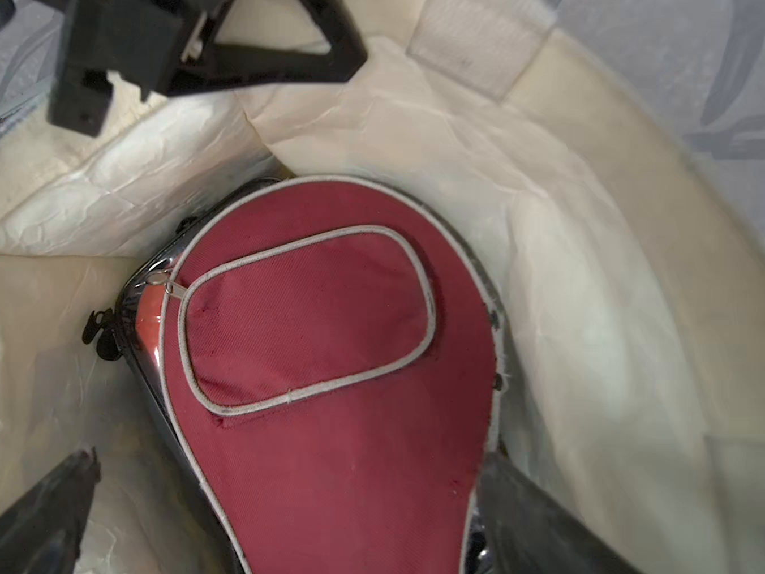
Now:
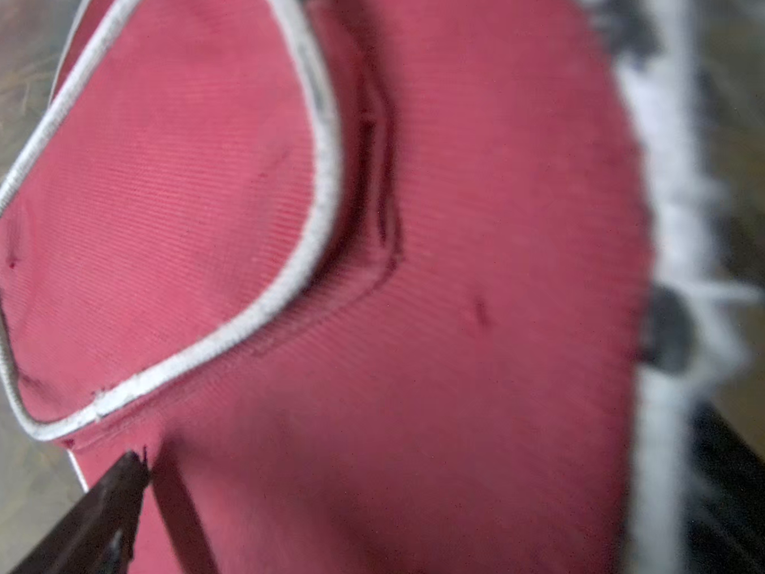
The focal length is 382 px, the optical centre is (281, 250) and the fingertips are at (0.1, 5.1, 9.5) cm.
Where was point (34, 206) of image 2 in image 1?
[230, 286]
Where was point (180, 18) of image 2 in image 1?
[367, 251]
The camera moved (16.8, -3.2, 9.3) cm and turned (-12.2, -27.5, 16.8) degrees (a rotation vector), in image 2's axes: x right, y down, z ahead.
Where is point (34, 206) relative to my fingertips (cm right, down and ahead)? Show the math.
Match in image 1: (230, 286)
Lens distortion: small
Corrected for the turn = (230, 286) rotated by (12.2, 27.5, -16.8) degrees = (418, 189)
Disparity in x = 418 - 34 = 384 px
Pixels from centre = 418 - 281 = 137 px
Depth = (focal length * move right - pixels from centre * move ahead) / disparity = (382 * 16.8 - 137 * 9.3) / 384 = (6417.6 - 1274.1) / 384 = 5143.5 / 384 = 13.4 cm
Right of the camera = (x - centre x) * depth / focal length = (34 - 281) * 13.4 / 382 = -8.7 cm
Down from the camera = (y - centre y) * depth / focal length = (206 - 250) * 13.4 / 382 = -1.5 cm
From the fingertips = (right, down, depth) - fingertips = (-8.7, -1.5, 13.4) - (0.1, 5.1, 9.5) = (-8.8, -6.6, 3.9) cm
Between the fingers? no
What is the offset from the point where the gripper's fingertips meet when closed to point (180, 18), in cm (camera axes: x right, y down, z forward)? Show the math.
Match in image 1: (367, 251)
Lens distortion: small
Corrected for the turn = (367, 251) rotated by (12.2, 27.5, -16.8) degrees = (590, 90)
Disparity in x = 590 - 180 = 410 px
Pixels from centre = 590 - 281 = 309 px
Depth = (focal length * move right - pixels from centre * move ahead) / disparity = (382 * 16.8 - 309 * 9.3) / 410 = (6417.6 - 2873.7) / 410 = 3543.9 / 410 = 8.6 cm
Right of the camera: about -2.3 cm
Down from the camera: about -4.9 cm
From the fingertips = (right, down, depth) - fingertips = (-2.3, -4.9, 8.6) - (0.1, 5.1, 9.5) = (-2.4, -10.0, -0.9) cm
Between the fingers? no
